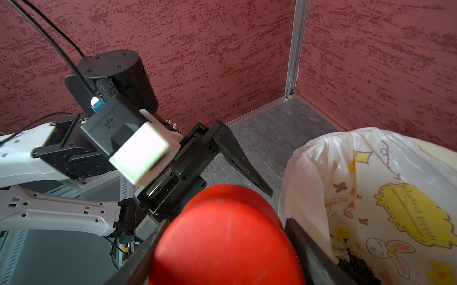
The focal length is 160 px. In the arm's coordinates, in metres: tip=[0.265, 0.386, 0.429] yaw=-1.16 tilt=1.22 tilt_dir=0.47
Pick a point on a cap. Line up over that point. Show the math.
Cap: pixel (227, 241)
Spot straight below the gripper: (226, 230)
Gap right in the picture ~ 0.006 m
Gap up in the picture ~ -0.012 m
Picture right, in the arm's axes = (cos(yaw), sin(yaw)) = (cos(-1.16), sin(-1.16)) = (0.399, -0.917)
Picture up, in the arm's axes = (-sin(yaw), cos(yaw)) = (0.917, 0.399)
Move = gap right * picture right + gap up * picture up = 0.006 * (0.399, -0.917) + (-0.012) * (0.917, 0.399) = (-0.009, -0.010) m
Goal = tip + move = (0.265, 0.386) + (-0.009, -0.010) = (0.256, 0.376) m
Distance to move = sqrt((-0.009)**2 + (-0.010)**2) = 0.013 m
Lined up already (within 0.02 m)? 0.013 < 0.02, so yes
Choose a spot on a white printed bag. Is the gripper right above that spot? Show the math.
White printed bag: pixel (371, 173)
Spot straight below the gripper: (226, 230)
Gap right in the picture ~ 0.195 m
Gap up in the picture ~ 0.103 m
Picture right, in the arm's axes = (cos(yaw), sin(yaw)) = (cos(-1.16), sin(-1.16)) = (0.399, -0.917)
Picture up, in the arm's axes = (-sin(yaw), cos(yaw)) = (0.917, 0.399)
Move = gap right * picture right + gap up * picture up = 0.195 * (0.399, -0.917) + 0.103 * (0.917, 0.399) = (0.172, -0.138) m
Goal = tip + move = (0.265, 0.386) + (0.172, -0.138) = (0.437, 0.248) m
Distance to move = sqrt(0.172**2 + (-0.138)**2) = 0.221 m
Lined up (within 0.02 m)? 0.221 >= 0.02, so no
